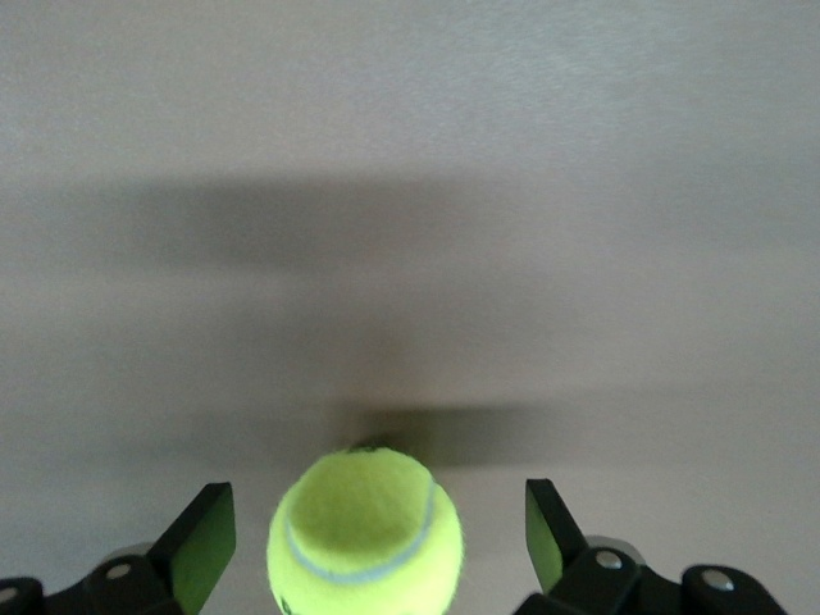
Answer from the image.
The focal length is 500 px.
In tool terms, how much left/right and up/down until the tool tip points at the tennis ball in centimetres? Use a full sentence.
Along its own axes, the gripper should go toward the tennis ball by 0.4 cm to the left and 1.2 cm down.
